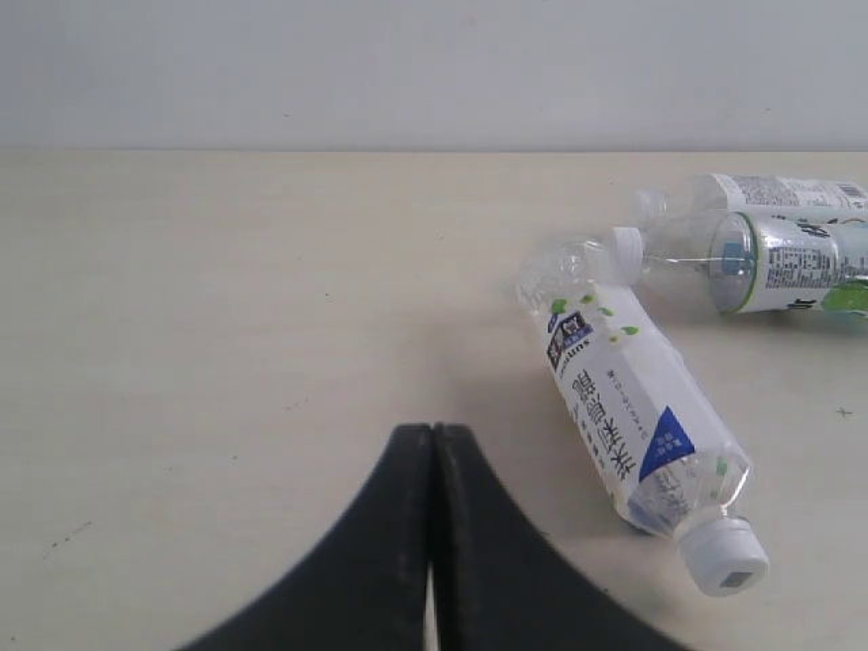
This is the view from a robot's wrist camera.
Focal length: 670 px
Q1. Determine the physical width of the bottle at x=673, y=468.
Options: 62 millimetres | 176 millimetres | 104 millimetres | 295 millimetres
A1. 62 millimetres

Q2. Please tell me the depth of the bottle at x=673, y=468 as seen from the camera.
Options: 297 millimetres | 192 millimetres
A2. 297 millimetres

